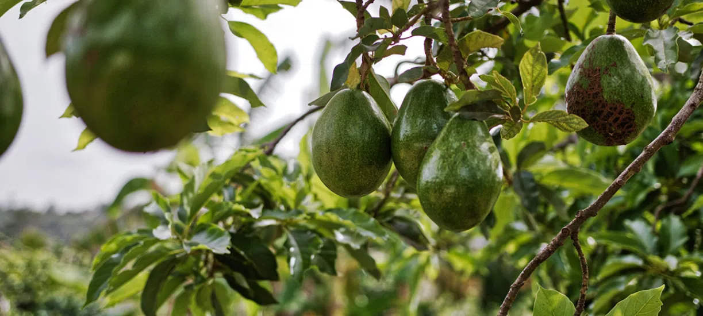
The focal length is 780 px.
the camera and the glossy leaf near x=561, y=120 less than 50 centimeters apart? Answer yes or no. Answer: No.
Which is nearest the camera out of the point at x=118, y=103 and the green avocado near x=460, y=176? Answer: The point at x=118, y=103.
What's the distance from my viewpoint to the yellowing leaf near x=533, y=73? Answer: 88.0 centimeters.
What is the distance between the camera and the point at x=413, y=116? Answer: 90.6 centimeters.
From the glossy leaf near x=561, y=120, how far is the yellowing leaf near x=533, y=73? Answer: 6.1 centimeters.
What's the range from the camera to the point at x=371, y=146? Answer: 91.2 centimeters.
